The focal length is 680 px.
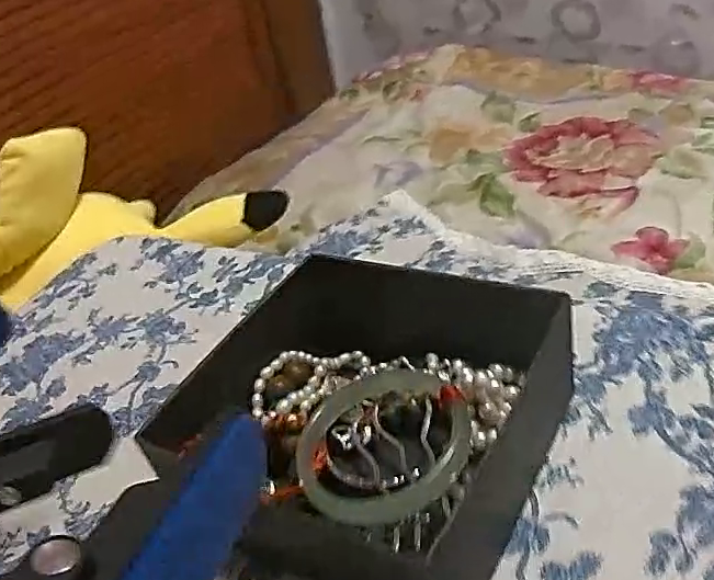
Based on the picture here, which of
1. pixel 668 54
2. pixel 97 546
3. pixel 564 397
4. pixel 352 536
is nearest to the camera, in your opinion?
pixel 97 546

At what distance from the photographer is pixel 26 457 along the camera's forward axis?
0.504 ft

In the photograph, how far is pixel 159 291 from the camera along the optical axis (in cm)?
43.9

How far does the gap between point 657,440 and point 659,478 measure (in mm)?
20

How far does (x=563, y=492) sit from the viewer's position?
24.6 centimetres

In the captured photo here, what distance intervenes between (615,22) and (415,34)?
0.698 meters

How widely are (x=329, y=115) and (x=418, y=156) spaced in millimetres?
269

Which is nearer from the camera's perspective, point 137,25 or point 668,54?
point 137,25

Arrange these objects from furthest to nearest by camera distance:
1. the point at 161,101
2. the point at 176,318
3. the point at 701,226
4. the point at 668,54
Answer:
the point at 668,54 > the point at 161,101 > the point at 701,226 > the point at 176,318

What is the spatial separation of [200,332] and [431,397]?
0.172 m

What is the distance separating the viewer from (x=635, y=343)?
0.298 m

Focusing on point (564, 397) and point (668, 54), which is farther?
point (668, 54)

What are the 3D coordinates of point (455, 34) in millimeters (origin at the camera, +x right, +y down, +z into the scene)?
(305, -845, 2113)

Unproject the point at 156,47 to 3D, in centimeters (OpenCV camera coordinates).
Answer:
(-36.9, -40.6, 109.8)

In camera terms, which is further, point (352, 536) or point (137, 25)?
point (137, 25)

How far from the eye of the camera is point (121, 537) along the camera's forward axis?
0.086 m

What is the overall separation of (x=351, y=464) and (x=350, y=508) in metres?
0.034

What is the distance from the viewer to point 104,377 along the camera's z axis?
14.85 inches

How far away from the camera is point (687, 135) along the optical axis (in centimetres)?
102.0

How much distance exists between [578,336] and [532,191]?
696 mm

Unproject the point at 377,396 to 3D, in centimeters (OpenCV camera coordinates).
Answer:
(0.8, 4.5, 28.4)

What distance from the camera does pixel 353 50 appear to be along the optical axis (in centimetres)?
233.7

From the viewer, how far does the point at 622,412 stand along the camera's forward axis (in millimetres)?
268
